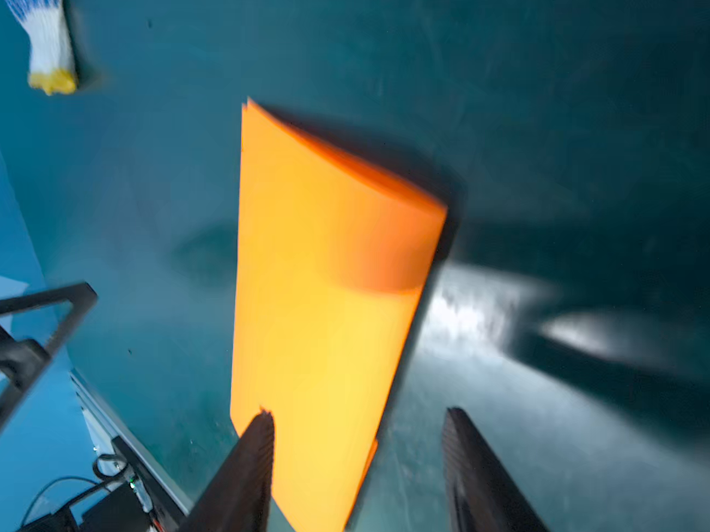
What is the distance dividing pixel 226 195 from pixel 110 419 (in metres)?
0.522

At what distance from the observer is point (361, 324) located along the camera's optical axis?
0.452 ft

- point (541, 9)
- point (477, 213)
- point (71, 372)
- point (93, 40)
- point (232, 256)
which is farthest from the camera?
point (71, 372)

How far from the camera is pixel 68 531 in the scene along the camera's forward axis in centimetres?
42.3

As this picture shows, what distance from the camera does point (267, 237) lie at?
15.7 cm

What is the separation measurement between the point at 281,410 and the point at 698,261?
176 mm

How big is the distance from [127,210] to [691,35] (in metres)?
0.298

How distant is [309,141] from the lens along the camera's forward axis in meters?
0.127

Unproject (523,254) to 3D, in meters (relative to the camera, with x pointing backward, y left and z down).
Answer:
(-0.095, -0.043, -0.003)

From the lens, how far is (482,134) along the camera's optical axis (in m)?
0.091

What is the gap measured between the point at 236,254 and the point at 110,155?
0.145 m

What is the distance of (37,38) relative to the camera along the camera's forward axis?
234mm

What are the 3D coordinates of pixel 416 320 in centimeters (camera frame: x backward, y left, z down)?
(-12.5, -2.0, 1.6)

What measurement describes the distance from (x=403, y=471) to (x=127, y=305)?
0.285m

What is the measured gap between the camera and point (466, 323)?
113 mm

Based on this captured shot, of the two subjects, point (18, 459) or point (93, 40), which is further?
point (18, 459)

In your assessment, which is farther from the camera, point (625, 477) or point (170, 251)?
point (170, 251)

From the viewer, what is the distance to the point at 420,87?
0.096 m

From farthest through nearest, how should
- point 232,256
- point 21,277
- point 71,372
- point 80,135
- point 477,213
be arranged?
point 71,372
point 21,277
point 80,135
point 232,256
point 477,213

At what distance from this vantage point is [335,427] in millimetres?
171

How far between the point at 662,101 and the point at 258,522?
0.119 meters

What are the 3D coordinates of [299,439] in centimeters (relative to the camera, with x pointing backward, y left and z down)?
(-19.5, 2.8, 8.1)

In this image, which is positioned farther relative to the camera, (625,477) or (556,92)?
(625,477)
